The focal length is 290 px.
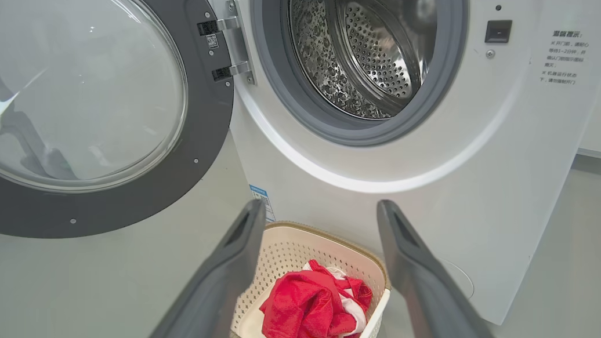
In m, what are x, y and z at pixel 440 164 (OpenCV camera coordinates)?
(0.198, -0.006, 0.399)

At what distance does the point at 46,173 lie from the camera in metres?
0.38

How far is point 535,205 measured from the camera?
0.32m

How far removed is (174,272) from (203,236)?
0.451ft

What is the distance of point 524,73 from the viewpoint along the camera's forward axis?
28.7 cm

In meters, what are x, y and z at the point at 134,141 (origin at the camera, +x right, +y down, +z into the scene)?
(-0.243, -0.039, 0.426)

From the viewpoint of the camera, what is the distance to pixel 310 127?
0.53 m

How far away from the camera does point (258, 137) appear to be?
2.017 feet

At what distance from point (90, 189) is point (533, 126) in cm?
59.0

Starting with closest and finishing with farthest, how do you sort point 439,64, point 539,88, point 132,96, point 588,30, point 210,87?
point 588,30 → point 539,88 → point 439,64 → point 132,96 → point 210,87

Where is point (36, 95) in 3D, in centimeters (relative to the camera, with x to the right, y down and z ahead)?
(-31.2, -8.7, 34.2)

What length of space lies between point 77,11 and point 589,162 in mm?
1274

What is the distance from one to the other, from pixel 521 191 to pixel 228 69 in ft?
1.63

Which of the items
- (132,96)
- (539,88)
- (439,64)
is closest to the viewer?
(539,88)

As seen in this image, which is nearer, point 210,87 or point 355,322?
point 355,322

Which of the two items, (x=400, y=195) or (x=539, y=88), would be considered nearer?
(x=539, y=88)

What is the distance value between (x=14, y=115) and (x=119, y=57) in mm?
138

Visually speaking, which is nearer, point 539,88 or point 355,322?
point 539,88

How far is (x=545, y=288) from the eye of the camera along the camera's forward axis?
20.15 inches

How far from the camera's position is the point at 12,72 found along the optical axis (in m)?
0.33

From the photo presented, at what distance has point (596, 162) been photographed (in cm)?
82.1

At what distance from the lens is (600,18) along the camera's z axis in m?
0.23

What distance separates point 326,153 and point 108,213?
383mm
